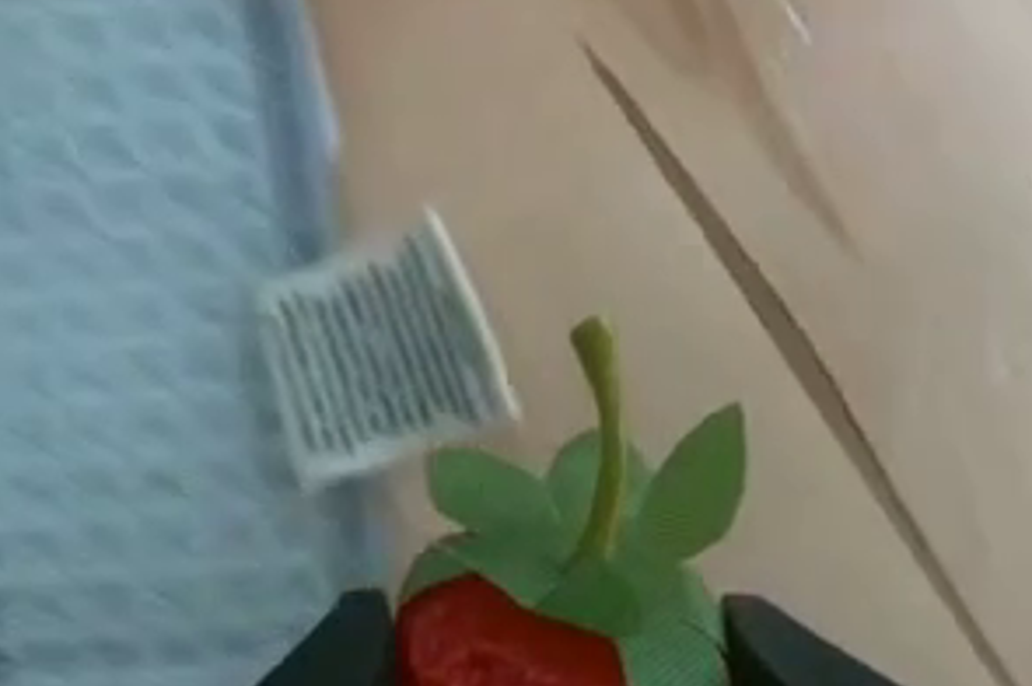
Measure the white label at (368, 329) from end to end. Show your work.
True span ≈ 2.5 cm
Edges: (341, 249), (413, 457)
Span in the image = √((413 - 341)² + (457 - 249)²) = 220 px
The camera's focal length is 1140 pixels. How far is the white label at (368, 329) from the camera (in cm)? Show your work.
Distance = focal length · true span / span in the image = 1140 · 2.5 / 220 = 13.0 cm
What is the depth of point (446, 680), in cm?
9.6
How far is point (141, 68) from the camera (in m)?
0.135
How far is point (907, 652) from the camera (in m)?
0.130
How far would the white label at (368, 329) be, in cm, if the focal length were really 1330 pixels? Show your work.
Distance = focal length · true span / span in the image = 1330 · 2.5 / 220 = 15.1 cm
